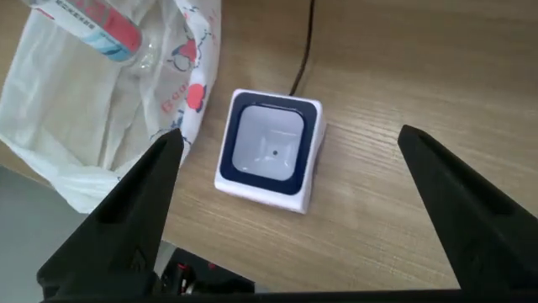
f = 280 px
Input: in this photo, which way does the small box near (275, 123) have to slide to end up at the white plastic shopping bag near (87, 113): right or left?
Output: left
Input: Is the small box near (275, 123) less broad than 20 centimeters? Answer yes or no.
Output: Yes.
